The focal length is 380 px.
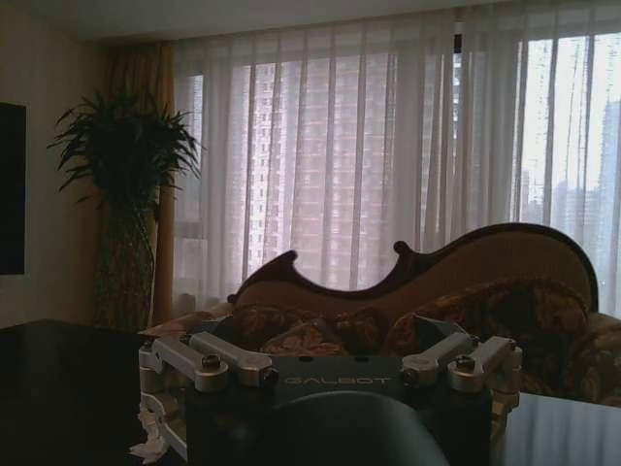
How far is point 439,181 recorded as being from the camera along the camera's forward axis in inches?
90.88

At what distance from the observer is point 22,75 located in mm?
2264

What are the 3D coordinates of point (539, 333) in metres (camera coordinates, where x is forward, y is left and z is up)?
(1.341, -0.831, -0.350)

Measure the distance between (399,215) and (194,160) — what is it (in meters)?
1.307

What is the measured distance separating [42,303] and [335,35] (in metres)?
2.612

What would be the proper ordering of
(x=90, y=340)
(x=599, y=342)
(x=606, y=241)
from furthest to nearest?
1. (x=606, y=241)
2. (x=599, y=342)
3. (x=90, y=340)

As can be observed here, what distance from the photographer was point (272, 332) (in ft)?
5.463

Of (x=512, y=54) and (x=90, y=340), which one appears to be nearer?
(x=90, y=340)

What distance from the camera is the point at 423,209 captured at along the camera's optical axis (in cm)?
233.5

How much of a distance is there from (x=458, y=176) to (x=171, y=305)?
7.150 ft

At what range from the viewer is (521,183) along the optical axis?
2.188 m

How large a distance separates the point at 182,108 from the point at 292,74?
0.869m

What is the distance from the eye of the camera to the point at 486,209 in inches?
88.43

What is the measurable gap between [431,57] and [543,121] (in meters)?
0.757

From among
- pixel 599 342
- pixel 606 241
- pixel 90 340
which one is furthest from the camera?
pixel 606 241

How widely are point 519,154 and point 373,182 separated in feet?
2.815

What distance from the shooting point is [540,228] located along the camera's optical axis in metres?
1.608

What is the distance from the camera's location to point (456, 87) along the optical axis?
2.290 metres

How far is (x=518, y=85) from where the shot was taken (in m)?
2.194

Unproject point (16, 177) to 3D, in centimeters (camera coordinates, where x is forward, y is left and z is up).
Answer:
(205.7, 159.1, 32.1)

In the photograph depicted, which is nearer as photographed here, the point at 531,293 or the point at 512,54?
the point at 531,293

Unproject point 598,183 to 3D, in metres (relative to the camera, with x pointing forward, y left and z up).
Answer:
(2.075, -1.614, 0.291)

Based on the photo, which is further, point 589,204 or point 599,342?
point 589,204
